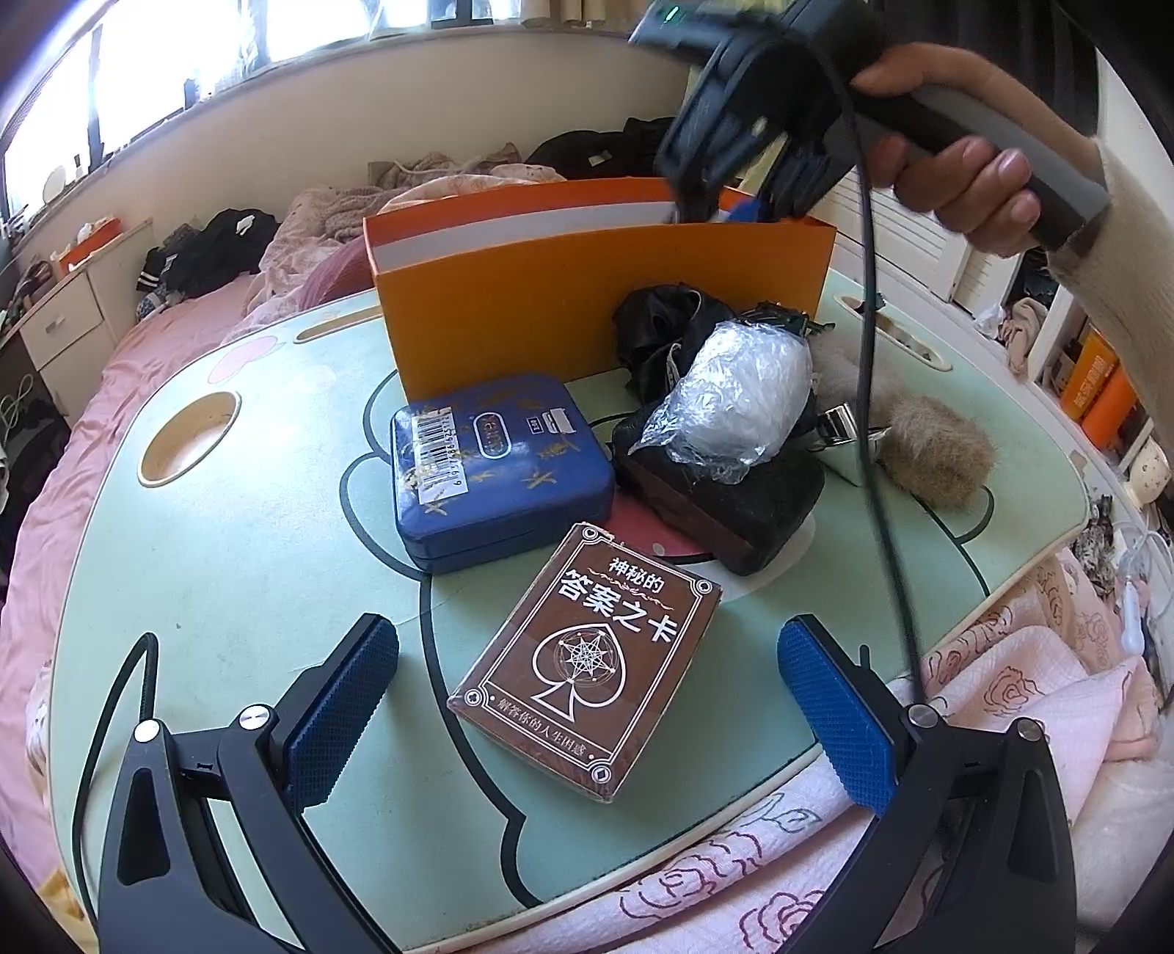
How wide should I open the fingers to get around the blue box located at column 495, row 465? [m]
Around 0.066 m across.
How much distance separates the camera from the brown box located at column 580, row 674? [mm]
Somewhere near 96 mm.
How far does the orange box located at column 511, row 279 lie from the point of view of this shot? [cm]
About 15.2 cm.
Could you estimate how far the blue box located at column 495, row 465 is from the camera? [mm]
It's roughly 140 mm from the lens.
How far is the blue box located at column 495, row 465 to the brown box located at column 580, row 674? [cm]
They're about 7.1 cm apart.
